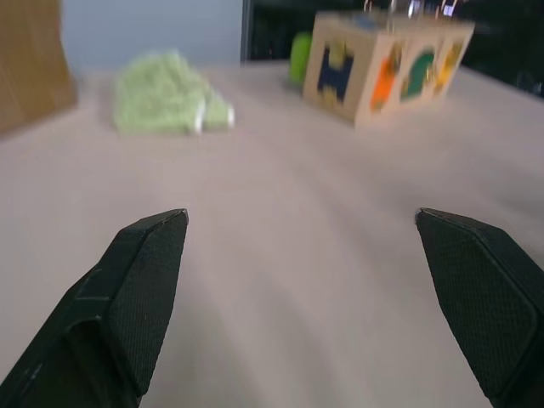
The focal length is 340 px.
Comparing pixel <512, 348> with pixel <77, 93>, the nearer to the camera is pixel <512, 348>.
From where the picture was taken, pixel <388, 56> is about 45.3 cm away.
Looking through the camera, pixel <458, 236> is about 8.0 cm away.
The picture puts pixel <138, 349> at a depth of 6.6 cm.
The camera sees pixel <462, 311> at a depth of 7.7 cm.
